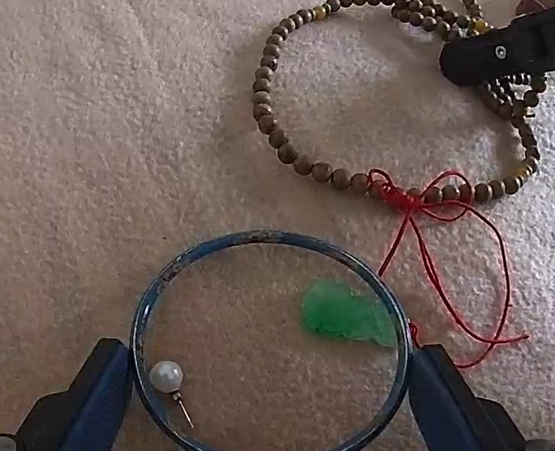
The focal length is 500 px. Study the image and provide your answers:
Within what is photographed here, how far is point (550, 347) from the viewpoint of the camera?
14.4 cm

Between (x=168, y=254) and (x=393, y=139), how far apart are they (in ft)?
0.294

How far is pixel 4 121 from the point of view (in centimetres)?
15.9

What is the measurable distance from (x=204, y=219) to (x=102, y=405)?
6.9cm

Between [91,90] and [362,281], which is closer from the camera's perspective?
[362,281]

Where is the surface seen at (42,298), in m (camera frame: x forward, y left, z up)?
(0.130, 0.067, -0.021)

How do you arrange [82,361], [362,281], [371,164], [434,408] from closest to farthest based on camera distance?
1. [434,408]
2. [82,361]
3. [362,281]
4. [371,164]

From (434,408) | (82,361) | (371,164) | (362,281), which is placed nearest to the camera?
(434,408)

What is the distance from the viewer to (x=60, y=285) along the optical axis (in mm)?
133

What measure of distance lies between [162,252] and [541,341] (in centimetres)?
12.3

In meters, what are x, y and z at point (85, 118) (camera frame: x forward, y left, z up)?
(0.164, 0.067, 0.038)

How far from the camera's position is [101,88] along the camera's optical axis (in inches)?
6.75

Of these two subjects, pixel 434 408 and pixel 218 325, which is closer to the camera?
pixel 434 408

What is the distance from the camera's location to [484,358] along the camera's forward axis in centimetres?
13.9

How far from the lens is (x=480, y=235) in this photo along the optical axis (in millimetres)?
160

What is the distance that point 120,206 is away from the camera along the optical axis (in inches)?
5.86

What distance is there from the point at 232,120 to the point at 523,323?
120mm

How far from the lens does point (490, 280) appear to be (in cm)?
15.2

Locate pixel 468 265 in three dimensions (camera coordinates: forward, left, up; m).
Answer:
(0.154, -0.062, -0.013)

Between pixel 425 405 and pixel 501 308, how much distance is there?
0.197 feet

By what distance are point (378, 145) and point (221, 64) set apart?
67mm

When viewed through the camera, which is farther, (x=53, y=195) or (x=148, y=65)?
(x=148, y=65)

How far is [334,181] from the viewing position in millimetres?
160
